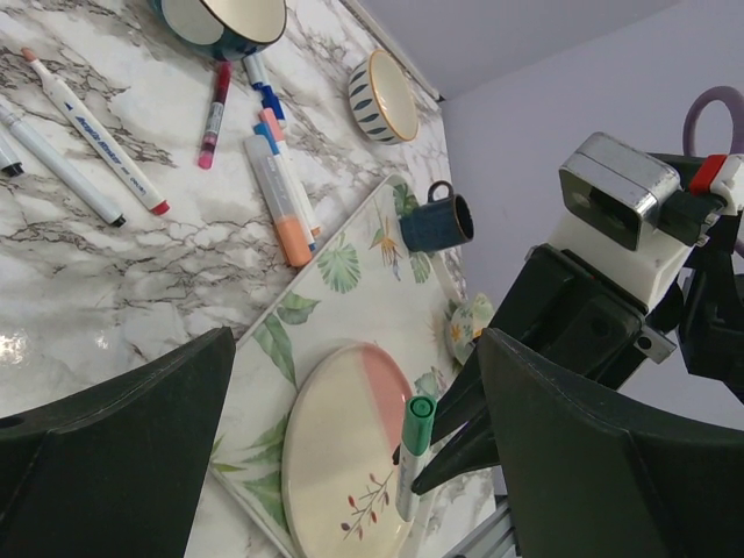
- Tell me whether the jaws would still fall short of the black cap near 14,169 once pushed 20 cm along their axis.
- no
- does the gripper need to shift left to line up with the black cap near 14,169
- yes
- Which direction, left or right, aligns the end effector with the marker pen near 420,407? Tell me briefly.
- For alignment with the marker pen near 420,407, the direction of travel is right.
